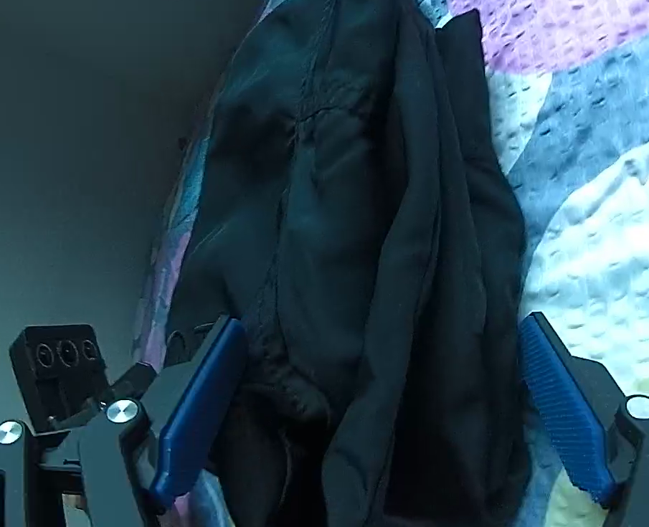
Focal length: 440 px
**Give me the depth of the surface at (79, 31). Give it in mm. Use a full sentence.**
The surface at (79, 31) is at a depth of 969mm.

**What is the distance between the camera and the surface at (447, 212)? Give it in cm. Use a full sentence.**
The camera is separated from the surface at (447, 212) by 12.3cm.

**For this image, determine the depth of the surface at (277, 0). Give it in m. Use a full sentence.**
Looking through the camera, the surface at (277, 0) is about 0.520m away.

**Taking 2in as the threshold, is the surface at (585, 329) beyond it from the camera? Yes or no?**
Yes

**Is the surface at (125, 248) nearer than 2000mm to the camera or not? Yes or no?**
Yes

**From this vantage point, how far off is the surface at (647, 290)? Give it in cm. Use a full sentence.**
The distance between the lens and the surface at (647, 290) is 9.1cm.

